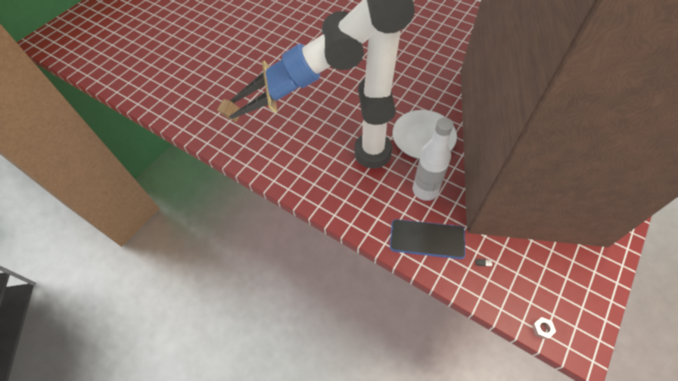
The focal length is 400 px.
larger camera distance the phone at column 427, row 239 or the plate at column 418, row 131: the plate
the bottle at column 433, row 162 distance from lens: 79.2 cm
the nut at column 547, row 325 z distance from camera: 75.4 cm
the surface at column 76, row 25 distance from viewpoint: 129.6 cm
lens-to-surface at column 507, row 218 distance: 79.4 cm
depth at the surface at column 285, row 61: 72.4 cm
